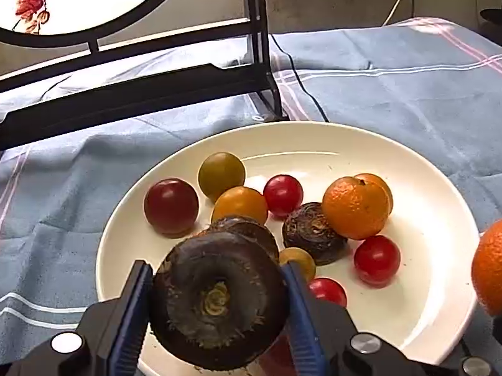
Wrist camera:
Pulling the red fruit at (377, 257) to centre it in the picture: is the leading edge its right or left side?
Left.
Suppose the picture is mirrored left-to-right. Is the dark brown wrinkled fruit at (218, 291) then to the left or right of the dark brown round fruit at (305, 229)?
Right.
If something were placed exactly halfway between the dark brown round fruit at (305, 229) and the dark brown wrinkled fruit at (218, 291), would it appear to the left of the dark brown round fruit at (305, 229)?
Yes.
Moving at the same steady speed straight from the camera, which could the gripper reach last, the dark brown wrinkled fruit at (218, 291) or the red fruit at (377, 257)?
The red fruit.
